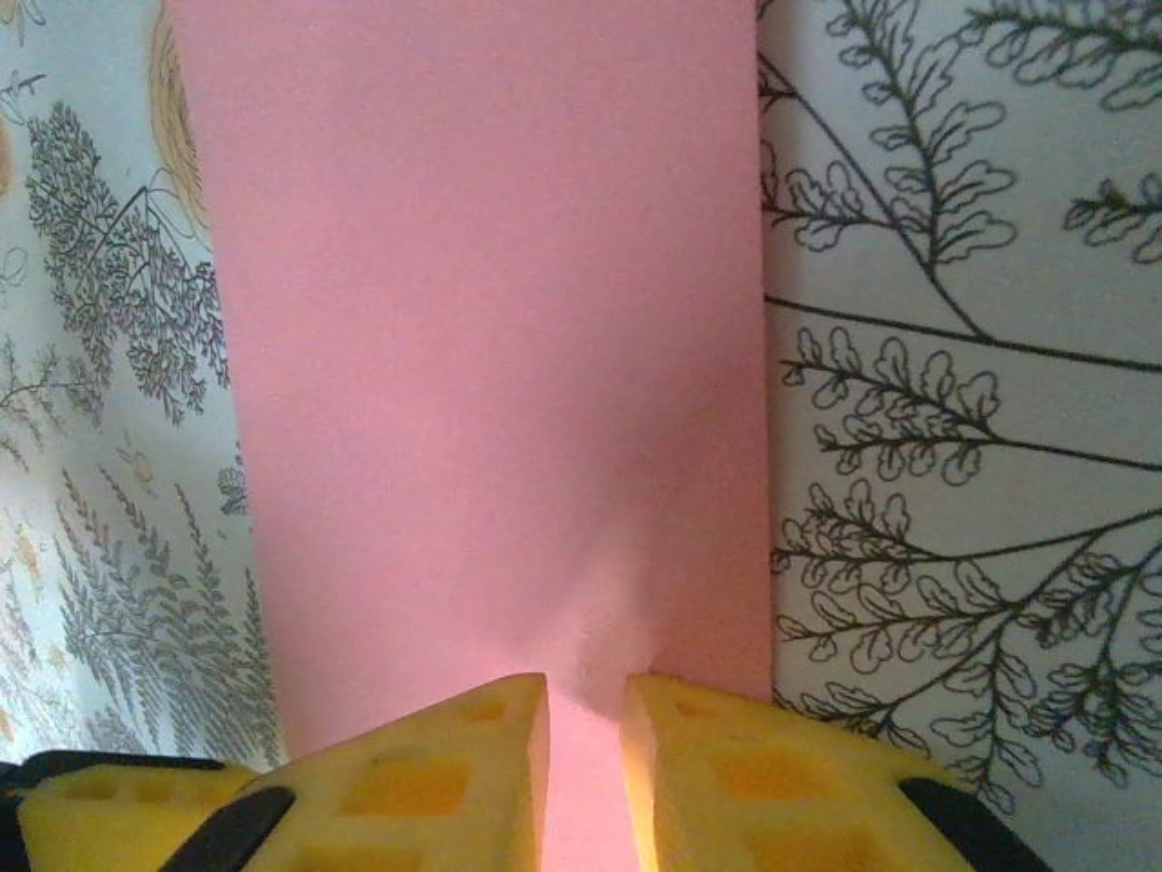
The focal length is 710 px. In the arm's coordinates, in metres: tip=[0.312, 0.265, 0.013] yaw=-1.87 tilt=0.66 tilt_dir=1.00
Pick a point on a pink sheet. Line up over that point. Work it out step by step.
Pink sheet: at (485, 204)
Going straight down, the gripper lands at: (605, 697)
Error right in the image ≈ -0.016 m
Error up in the image ≈ 0.064 m
Image right, in the arm's axes = (cos(yaw), sin(yaw)) = (cos(-1.87), sin(-1.87)) = (-0.295, -0.956)
Image up, in the arm's axes = (-sin(yaw), cos(yaw)) = (0.956, -0.295)
Move = error right × image right + error up × image up = -0.016 × (-0.295, -0.956) + 0.064 × (0.956, -0.295) = (0.066, -0.004) m
Target = tip + move = (0.312, 0.265) + (0.066, -0.004) = (0.378, 0.261) m
Distance to move = √(0.066² + (-0.004)²) = 0.066 m
Lined up to begin with (within 0.02 m)? 0.066 ≥ 0.02, so no
